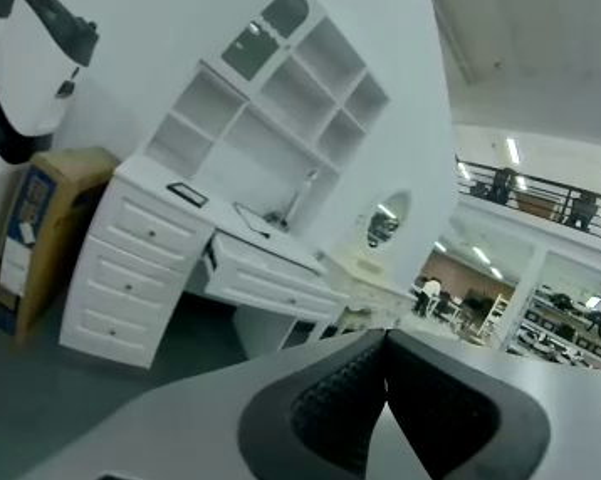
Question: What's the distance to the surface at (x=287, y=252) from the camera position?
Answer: 1233 millimetres

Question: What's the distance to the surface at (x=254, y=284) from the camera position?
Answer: 885 millimetres

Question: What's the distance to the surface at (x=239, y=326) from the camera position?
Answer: 1776 millimetres

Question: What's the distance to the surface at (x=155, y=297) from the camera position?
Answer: 986 millimetres

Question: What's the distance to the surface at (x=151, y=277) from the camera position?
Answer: 951 millimetres

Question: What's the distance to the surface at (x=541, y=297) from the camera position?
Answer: 2723 millimetres

